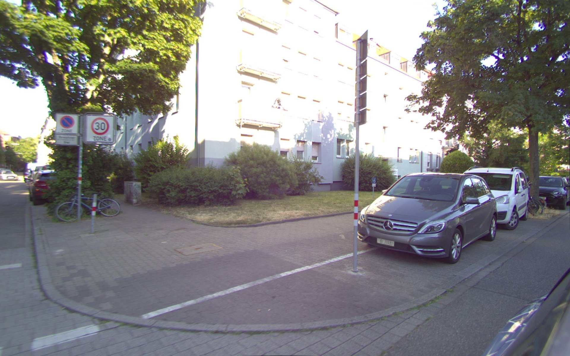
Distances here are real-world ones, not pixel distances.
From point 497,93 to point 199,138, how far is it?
40.8 ft

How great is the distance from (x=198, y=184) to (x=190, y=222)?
2.48m

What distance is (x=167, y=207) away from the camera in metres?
11.1

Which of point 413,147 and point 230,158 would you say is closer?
point 230,158

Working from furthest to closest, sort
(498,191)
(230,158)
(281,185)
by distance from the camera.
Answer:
(230,158) → (281,185) → (498,191)

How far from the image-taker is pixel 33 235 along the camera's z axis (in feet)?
23.7

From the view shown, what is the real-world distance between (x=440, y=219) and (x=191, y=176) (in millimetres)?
8229

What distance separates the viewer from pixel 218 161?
1493 centimetres

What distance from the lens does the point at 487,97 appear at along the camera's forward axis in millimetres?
10561

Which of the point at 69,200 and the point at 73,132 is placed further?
the point at 69,200

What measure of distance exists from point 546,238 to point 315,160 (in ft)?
45.1

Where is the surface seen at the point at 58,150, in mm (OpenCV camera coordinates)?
(-7283, -746, 9617)

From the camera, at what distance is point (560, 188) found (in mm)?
14149

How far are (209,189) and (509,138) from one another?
32.1 meters

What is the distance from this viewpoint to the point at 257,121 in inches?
620

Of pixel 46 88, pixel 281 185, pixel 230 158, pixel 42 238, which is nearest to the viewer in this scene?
pixel 42 238

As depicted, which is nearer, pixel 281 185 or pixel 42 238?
pixel 42 238

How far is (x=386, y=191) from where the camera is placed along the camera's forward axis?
6688 millimetres

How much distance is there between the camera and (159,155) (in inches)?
561

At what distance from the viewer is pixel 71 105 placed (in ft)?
32.7

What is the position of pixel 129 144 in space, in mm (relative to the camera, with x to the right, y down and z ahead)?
(-12987, -2514, 25171)

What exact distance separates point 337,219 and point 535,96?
719 cm

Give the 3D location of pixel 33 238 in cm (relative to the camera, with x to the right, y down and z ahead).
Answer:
(-579, 144, 688)
